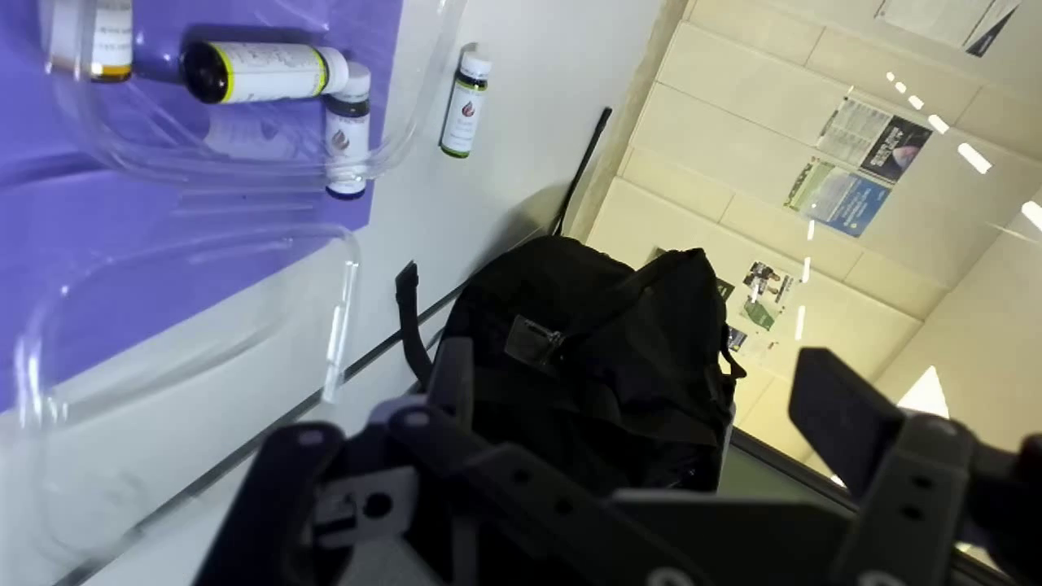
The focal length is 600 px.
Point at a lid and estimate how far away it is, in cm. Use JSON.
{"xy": [475, 66], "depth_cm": 43.7}
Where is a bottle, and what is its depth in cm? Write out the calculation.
Position in the image: (233, 72)
Opposite edges: (264, 43), (264, 100)
Size in pixels = 100 - 43 = 57 px
Real size: about 2.4 cm
Distance = focal length * real size / size in pixels = 600 * 2.4 / 57 = 25.3 cm
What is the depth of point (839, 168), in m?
4.197
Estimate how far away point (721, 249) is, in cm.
464.9
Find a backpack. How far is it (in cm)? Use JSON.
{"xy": [598, 334], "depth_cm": 63.8}
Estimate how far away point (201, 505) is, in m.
0.431
